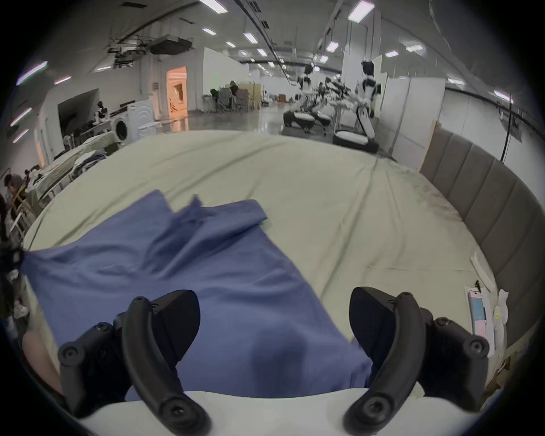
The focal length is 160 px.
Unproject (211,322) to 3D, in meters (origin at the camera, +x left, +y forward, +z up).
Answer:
(0.068, 0.148, -0.116)

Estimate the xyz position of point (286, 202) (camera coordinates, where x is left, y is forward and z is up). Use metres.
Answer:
(-0.028, 0.331, 0.032)

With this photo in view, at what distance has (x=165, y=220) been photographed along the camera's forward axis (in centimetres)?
25.0

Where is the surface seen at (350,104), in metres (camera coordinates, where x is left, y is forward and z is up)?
(-1.674, 2.633, 2.436)

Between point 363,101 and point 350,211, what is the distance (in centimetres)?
221.9

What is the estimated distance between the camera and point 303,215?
305mm

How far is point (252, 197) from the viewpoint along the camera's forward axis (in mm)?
336

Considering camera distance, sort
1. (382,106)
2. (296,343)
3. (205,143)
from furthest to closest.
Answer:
(382,106), (205,143), (296,343)

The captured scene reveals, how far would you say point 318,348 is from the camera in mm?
134

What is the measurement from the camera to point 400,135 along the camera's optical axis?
2161 mm

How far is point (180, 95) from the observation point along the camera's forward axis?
526.8cm

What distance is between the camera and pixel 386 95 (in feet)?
7.804

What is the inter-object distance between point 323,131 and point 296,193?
3947 mm

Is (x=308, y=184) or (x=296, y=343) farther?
(x=308, y=184)

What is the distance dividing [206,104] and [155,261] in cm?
765.1

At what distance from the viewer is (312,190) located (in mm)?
377

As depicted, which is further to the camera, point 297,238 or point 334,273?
point 297,238

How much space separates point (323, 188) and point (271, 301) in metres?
0.307

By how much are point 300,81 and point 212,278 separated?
4005mm

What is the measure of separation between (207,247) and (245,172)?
0.264 m

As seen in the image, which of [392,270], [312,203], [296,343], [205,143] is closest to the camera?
[296,343]

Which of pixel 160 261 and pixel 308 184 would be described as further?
pixel 308 184

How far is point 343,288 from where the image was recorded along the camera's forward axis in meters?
0.194
